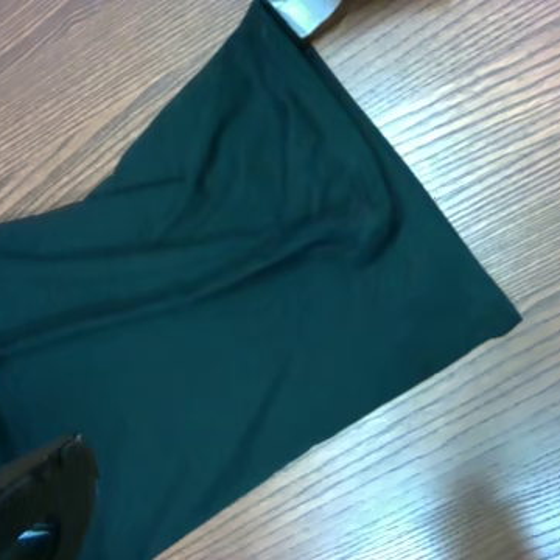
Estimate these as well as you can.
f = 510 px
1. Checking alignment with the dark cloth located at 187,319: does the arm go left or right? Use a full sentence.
The dark cloth located at 187,319 is positioned to the gripper's left.
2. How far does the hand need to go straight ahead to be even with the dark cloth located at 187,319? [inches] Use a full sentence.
Only counting the approach direction, the dark cloth located at 187,319 is forward of the fingertip plane by 11.0 inches.
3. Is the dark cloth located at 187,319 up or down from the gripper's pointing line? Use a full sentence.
To aim directly at the dark cloth located at 187,319, the end effector must shift, in its own frame, down.
